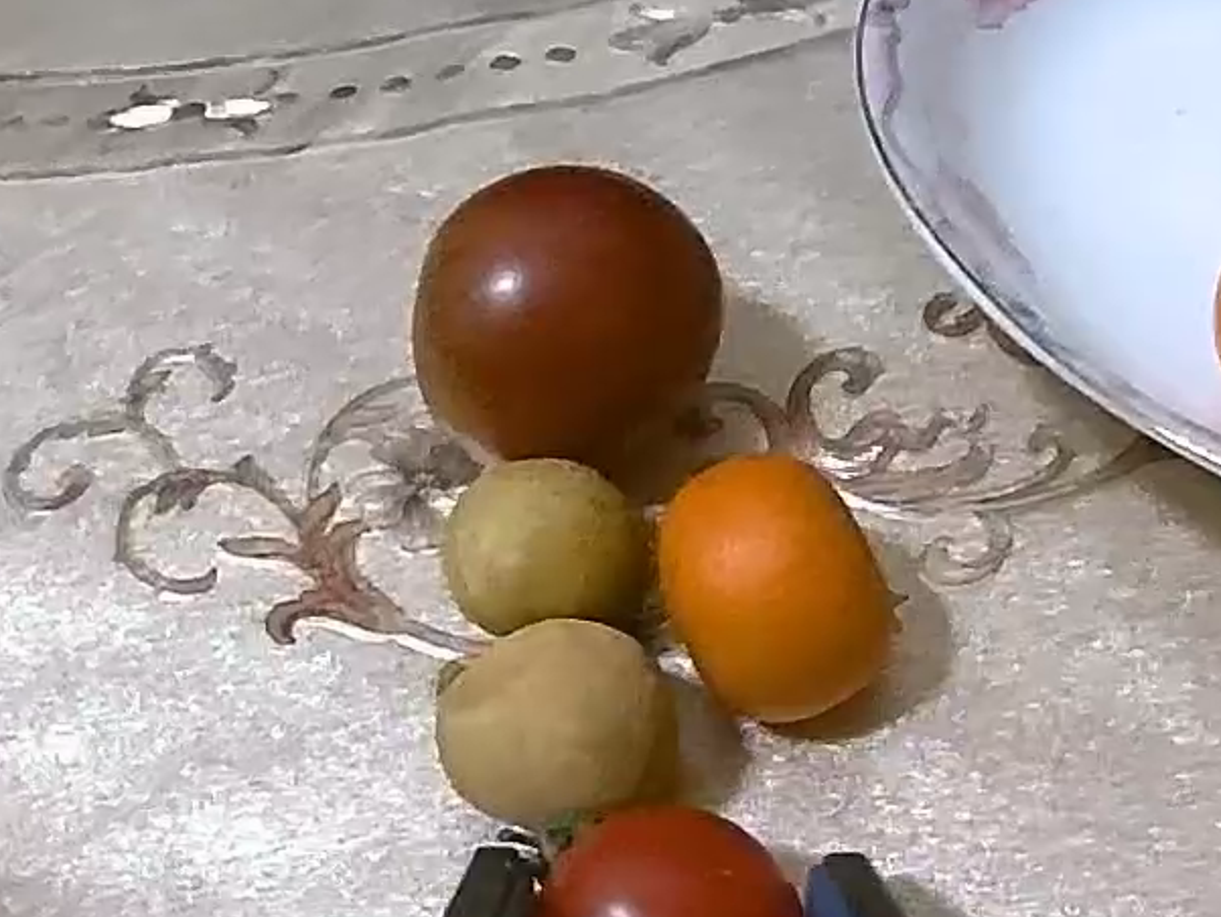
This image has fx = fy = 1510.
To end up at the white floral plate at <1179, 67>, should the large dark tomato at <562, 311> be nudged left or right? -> right
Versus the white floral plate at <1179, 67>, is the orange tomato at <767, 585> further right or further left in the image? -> left
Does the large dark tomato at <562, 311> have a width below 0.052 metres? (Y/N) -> Y
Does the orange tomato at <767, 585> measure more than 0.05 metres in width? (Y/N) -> N
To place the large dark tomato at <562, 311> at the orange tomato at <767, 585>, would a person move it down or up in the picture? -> down
